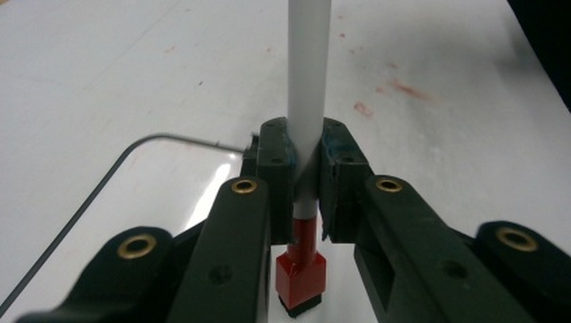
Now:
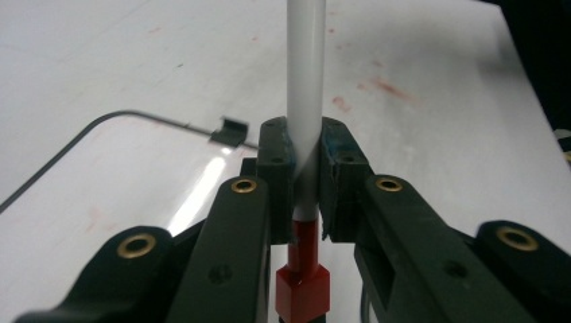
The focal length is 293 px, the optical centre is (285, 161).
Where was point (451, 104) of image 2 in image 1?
[472, 101]
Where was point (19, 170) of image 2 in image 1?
[64, 201]
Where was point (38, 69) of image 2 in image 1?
[66, 98]
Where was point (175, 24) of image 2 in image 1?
[190, 42]
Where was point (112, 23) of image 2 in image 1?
[129, 46]
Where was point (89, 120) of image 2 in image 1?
[123, 147]
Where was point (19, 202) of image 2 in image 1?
[70, 234]
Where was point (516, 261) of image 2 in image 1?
on the gripper
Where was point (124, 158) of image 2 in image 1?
[162, 182]
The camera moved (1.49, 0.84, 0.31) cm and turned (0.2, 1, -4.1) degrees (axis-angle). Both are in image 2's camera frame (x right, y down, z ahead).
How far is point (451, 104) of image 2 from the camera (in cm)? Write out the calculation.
Match in image 1: (472, 101)
Lens distortion: small
Without the rotation = (472, 101) rotated by (-0.2, -1, 4.1) degrees = (468, 116)
Parallax in x = 468 - 451 = 17 px
Pixels from centre = 468 - 285 = 183 px
Depth = (focal length * move right - pixels from centre * move ahead) / parallax = (293 * 1.49 - 183 * 0.31) / 17 = (436.57 - 56.73) / 17 = 379.84 / 17 = 22.3 cm
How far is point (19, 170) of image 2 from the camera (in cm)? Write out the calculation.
Match in image 1: (64, 201)
Lens distortion: small
Without the rotation = (64, 201) rotated by (-0.2, -1, 4.1) degrees = (53, 186)
Parallax in x = 53 - 19 = 34 px
Pixels from centre = 53 - 285 = -232 px
Depth = (focal length * move right - pixels from centre * move ahead) / parallax = (293 * 1.49 - (-232) * 0.31) / 34 = (436.57 - (-71.92)) / 34 = 508.49 / 34 = 15.0 cm
